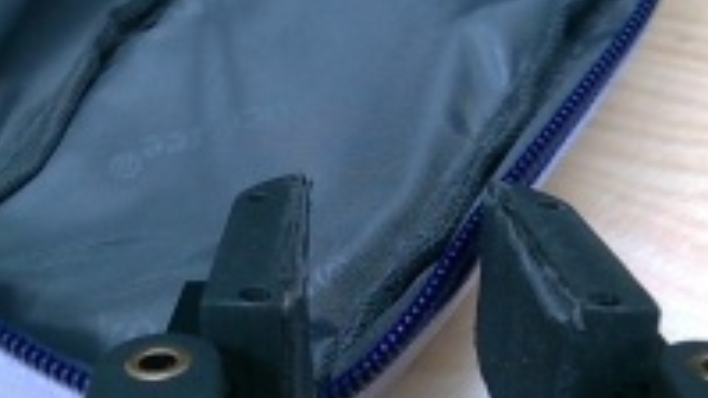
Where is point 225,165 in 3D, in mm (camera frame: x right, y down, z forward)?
(-27, -7, 165)

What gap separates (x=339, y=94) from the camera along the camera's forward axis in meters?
0.173

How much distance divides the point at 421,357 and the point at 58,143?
95 mm

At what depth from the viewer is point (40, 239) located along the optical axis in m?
0.159

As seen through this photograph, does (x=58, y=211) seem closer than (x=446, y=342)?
No

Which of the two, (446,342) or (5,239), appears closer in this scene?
(446,342)

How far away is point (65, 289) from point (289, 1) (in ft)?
0.289

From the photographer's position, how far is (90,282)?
151 mm

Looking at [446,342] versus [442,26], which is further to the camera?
[442,26]

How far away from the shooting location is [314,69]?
178 mm

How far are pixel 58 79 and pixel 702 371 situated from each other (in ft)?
0.519

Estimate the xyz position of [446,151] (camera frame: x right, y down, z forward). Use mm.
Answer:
(19, -10, 158)

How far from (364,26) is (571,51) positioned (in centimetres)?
4.7

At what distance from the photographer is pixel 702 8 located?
0.599 feet

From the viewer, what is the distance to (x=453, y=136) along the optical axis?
16.1 cm

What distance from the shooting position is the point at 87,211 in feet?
0.528

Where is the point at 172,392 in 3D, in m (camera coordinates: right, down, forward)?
(-0.016, 0.017, 0.067)

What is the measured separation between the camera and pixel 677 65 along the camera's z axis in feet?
0.570

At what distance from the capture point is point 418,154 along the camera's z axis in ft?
0.521

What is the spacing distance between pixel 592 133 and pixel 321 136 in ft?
0.187

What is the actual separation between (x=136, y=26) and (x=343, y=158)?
7.0 cm
